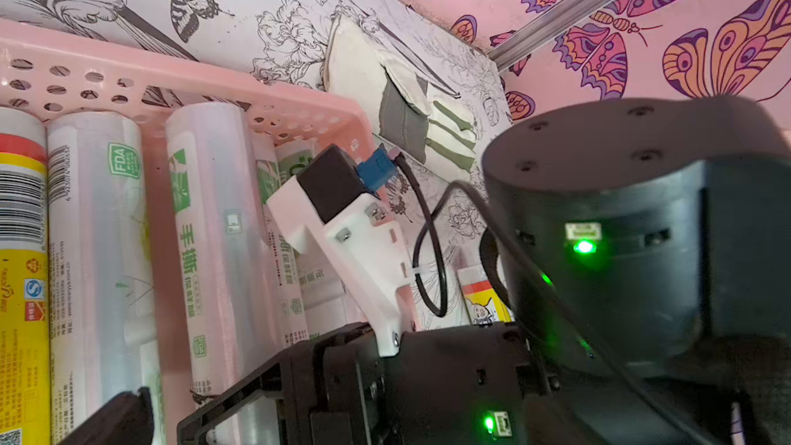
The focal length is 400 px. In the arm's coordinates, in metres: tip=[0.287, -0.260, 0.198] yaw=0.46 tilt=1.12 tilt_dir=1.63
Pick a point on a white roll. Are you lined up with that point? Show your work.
White roll: at (104, 323)
Spot straight below the gripper: (133, 421)
Offset right in the image ≈ -0.033 m
Offset up in the image ≈ 0.039 m
Image right, in the arm's axes = (cos(yaw), sin(yaw)) = (cos(0.46), sin(0.46)) = (0.896, 0.444)
Image up, in the arm's axes = (-sin(yaw), cos(yaw)) = (-0.444, 0.896)
Move = offset right × image right + offset up × image up = -0.033 × (0.896, 0.444) + 0.039 × (-0.444, 0.896) = (-0.047, 0.020) m
Goal = tip + move = (0.287, -0.260) + (-0.047, 0.020) = (0.240, -0.240) m
Length of the move = √((-0.047)² + 0.020²) = 0.051 m
Lined up (within 0.02 m)? 0.051 ≥ 0.02, so no
